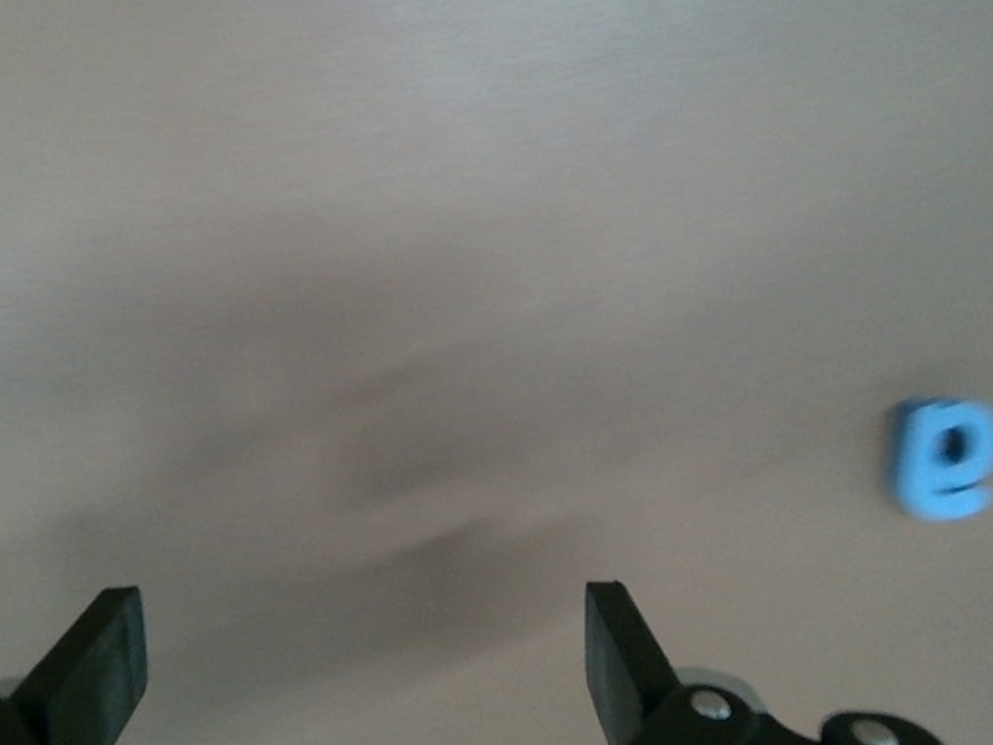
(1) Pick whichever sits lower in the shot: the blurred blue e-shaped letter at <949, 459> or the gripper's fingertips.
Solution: The gripper's fingertips
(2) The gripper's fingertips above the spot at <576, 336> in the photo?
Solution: No
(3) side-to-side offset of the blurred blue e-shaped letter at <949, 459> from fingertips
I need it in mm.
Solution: Right: 159 mm
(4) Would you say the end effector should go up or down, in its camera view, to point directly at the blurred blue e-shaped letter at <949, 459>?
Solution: Up
